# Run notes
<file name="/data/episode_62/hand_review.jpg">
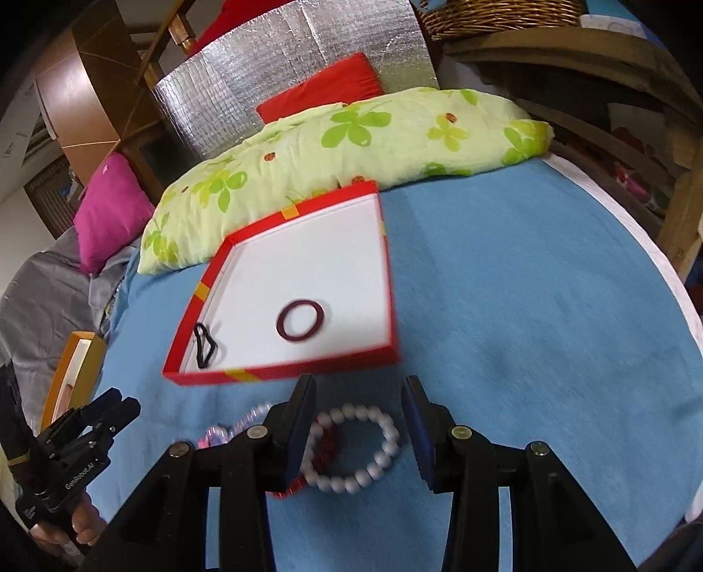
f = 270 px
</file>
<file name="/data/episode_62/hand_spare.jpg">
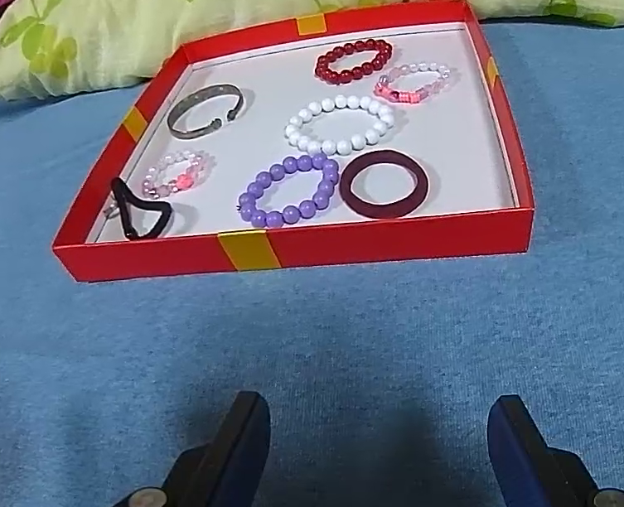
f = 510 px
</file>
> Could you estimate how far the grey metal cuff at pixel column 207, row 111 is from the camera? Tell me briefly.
It's about 0.389 meters away.
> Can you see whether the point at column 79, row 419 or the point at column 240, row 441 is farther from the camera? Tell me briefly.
Farther: the point at column 79, row 419
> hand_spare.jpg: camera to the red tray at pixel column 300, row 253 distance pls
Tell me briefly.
0.250 meters, roughly.
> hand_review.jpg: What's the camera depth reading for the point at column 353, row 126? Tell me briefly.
It's about 0.317 meters away.
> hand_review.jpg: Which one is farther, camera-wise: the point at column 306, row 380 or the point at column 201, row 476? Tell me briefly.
I'd go with the point at column 306, row 380.
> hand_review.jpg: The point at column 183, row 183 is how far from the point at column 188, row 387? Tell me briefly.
approx 0.482 meters
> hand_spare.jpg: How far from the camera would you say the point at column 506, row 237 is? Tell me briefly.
Estimated at 0.227 meters.
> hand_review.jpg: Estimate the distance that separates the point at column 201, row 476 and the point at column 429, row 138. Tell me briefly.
That's roughly 0.408 meters.
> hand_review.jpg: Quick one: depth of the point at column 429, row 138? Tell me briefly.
Looks like 0.308 meters.
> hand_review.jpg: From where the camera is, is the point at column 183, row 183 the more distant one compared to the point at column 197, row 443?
Yes
